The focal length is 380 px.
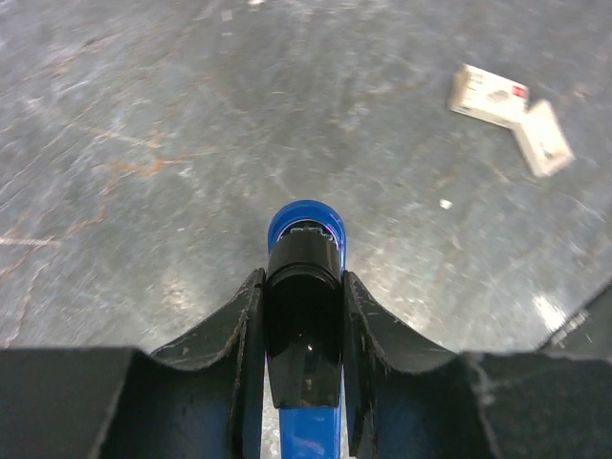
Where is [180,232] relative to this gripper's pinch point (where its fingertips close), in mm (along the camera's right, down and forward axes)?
(-88, -18, 106)

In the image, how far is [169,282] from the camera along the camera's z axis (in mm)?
255

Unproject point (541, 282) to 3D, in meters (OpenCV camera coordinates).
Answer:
(0.195, 0.044, 0.316)

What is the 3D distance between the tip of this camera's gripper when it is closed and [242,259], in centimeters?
12.4

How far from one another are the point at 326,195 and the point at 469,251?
0.127m

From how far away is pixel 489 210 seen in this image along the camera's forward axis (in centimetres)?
30.3

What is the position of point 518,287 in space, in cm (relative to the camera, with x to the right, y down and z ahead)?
(17.3, 4.7, 31.1)

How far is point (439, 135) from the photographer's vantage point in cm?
29.2

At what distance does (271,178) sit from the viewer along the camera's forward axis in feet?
0.874

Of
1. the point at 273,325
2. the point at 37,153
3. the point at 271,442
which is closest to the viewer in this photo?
the point at 273,325

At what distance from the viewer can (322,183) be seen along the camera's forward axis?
0.274 m

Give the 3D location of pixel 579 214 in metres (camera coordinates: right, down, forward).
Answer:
(0.233, -0.014, 0.322)

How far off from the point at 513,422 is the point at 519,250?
321 mm

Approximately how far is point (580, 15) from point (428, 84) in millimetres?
157

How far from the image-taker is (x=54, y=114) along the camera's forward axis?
237mm

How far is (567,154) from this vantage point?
1.000 feet

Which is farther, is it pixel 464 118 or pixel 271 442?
pixel 464 118

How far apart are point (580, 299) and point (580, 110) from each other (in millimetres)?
164

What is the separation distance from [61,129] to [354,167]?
0.197 meters

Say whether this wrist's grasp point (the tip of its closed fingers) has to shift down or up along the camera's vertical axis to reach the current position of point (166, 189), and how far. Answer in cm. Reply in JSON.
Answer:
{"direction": "up", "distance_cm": 4.7}

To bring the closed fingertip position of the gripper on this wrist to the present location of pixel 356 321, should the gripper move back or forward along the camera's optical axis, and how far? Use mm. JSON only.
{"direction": "back", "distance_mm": 54}

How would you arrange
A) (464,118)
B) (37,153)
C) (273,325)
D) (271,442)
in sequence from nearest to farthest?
(273,325) < (37,153) < (271,442) < (464,118)

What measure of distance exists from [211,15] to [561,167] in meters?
0.304

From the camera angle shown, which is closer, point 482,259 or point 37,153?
point 37,153

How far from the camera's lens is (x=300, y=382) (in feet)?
0.434

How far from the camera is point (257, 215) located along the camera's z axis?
26.5cm

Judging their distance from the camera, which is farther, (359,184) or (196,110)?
(359,184)
